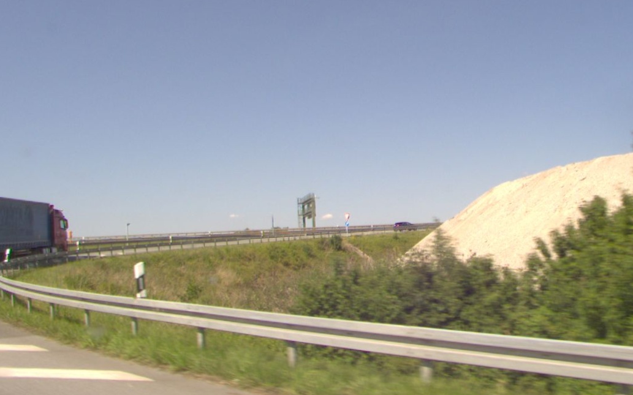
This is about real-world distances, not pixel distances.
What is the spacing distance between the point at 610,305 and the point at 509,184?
38.0 meters

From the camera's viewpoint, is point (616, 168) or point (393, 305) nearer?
point (393, 305)

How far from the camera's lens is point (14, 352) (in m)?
9.59

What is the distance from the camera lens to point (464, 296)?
9006mm

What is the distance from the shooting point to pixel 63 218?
50.3 m

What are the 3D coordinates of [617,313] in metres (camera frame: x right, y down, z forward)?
(3.85, 1.41, 7.17)

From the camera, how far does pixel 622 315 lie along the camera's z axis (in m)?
7.75

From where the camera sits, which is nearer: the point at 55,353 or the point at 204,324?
the point at 204,324

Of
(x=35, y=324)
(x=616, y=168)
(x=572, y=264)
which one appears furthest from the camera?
(x=616, y=168)

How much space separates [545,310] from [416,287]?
1.95m

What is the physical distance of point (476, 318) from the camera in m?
8.40

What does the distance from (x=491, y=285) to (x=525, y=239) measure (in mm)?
26108

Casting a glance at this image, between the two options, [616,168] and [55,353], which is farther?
[616,168]

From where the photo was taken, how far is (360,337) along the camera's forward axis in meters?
6.60

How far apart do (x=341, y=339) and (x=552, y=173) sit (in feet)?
121

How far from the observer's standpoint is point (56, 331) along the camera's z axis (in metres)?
11.3

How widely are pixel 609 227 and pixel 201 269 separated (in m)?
47.0

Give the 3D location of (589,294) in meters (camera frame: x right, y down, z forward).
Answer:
(3.76, 1.29, 7.82)

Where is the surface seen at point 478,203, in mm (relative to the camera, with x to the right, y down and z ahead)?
(12615, 457, 45341)

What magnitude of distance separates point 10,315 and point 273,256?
178 ft

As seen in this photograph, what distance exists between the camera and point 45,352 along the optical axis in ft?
31.5

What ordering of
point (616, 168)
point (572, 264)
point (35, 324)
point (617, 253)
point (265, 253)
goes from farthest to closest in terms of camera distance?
point (265, 253) → point (616, 168) → point (35, 324) → point (572, 264) → point (617, 253)

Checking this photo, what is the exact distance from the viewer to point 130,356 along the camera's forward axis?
350 inches
